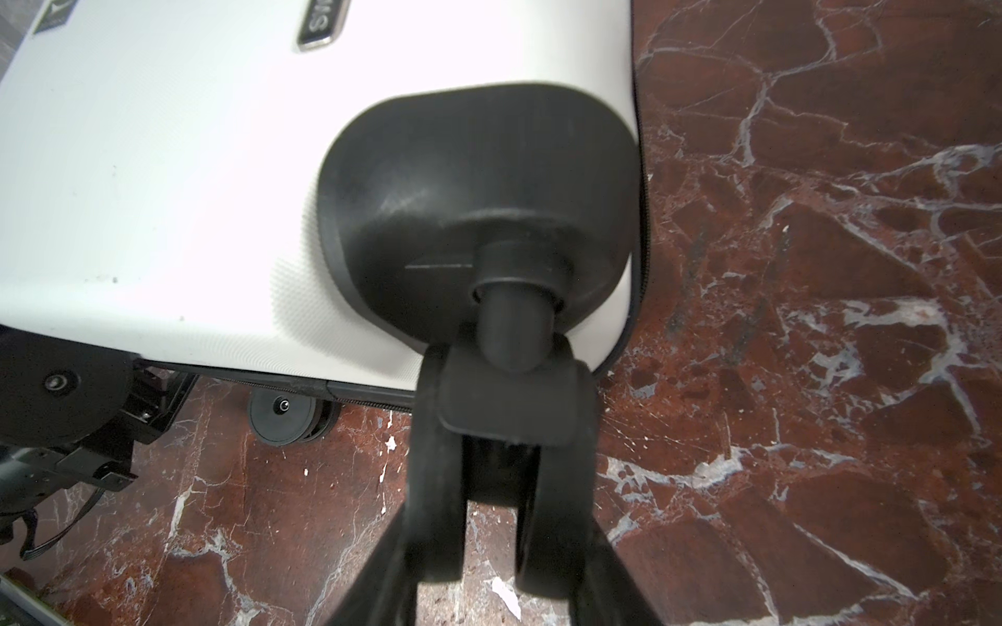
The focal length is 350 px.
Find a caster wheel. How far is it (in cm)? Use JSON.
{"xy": [290, 418], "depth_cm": 28.0}
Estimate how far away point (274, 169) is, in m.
0.10
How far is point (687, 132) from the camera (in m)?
0.30
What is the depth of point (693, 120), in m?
0.30
